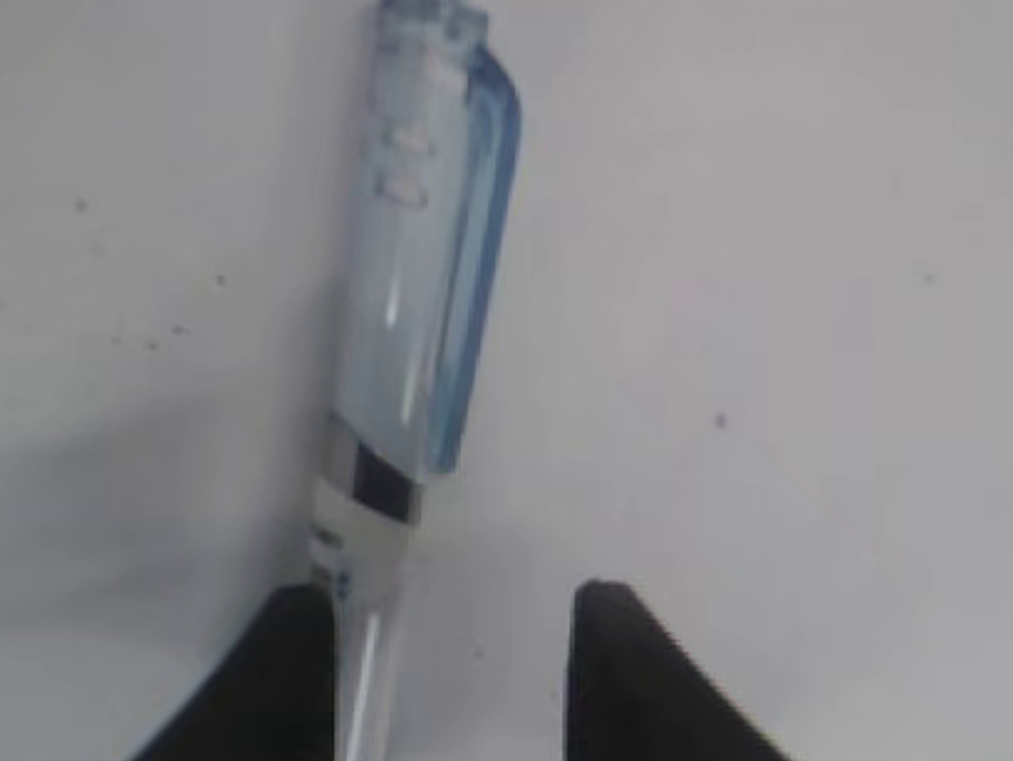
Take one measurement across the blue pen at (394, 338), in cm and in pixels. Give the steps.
True size ≈ 1.4 cm
Edges: (344, 332), (479, 350)
Apparent size = √((479 - 344)² + (350 - 332)²) = 136 px
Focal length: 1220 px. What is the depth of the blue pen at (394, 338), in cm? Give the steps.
Depth = focal length · true size / apparent size = 1220 · 1.4 / 136 = 12.6 cm
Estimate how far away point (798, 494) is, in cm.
14.0
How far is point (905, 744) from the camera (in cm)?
15.0
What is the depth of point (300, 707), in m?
0.095
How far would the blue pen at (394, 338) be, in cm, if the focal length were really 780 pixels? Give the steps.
Depth = focal length · true size / apparent size = 780 · 1.4 / 136 = 8.0 cm
